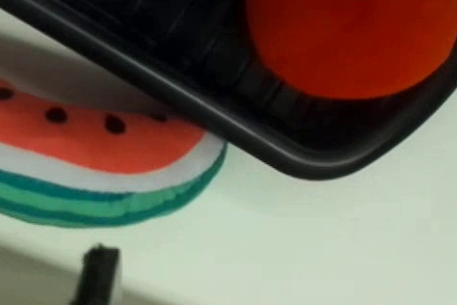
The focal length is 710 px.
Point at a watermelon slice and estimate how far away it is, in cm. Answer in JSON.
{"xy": [67, 166], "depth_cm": 25.8}
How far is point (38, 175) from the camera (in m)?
0.26
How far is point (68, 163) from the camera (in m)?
0.26
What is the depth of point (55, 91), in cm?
30.0
